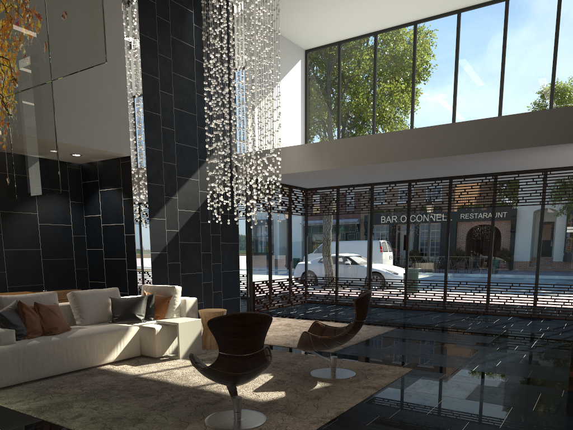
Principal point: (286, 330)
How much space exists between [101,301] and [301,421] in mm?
3638

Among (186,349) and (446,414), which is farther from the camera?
(186,349)

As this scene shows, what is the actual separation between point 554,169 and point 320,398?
24.2 feet

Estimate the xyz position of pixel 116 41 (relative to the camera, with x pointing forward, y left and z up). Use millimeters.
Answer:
(7123, 2515, 4276)

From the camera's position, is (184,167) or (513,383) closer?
(513,383)

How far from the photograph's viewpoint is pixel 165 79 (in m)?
7.95

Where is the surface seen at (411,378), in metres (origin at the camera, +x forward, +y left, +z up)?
(5.08, -1.32, -0.50)

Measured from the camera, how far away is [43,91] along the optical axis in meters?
2.57

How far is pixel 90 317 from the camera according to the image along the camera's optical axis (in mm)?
6045

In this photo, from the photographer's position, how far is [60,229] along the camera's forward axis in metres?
8.01

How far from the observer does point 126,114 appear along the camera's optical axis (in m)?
7.38

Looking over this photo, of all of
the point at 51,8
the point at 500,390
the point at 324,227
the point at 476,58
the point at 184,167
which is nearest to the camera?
the point at 51,8

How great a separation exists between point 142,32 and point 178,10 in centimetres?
101

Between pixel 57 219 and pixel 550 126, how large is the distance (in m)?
7.70

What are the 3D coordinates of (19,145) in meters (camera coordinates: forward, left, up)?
(2.76, 1.53, 1.06)

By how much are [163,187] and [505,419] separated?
6.51m

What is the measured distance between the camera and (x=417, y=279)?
10625 mm

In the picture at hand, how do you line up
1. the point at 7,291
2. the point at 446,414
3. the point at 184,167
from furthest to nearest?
the point at 184,167 → the point at 7,291 → the point at 446,414

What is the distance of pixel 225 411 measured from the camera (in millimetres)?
4022

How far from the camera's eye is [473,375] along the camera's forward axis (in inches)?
204

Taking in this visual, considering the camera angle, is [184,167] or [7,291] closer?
[7,291]

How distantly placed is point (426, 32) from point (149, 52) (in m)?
5.70

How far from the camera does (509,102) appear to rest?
917 centimetres
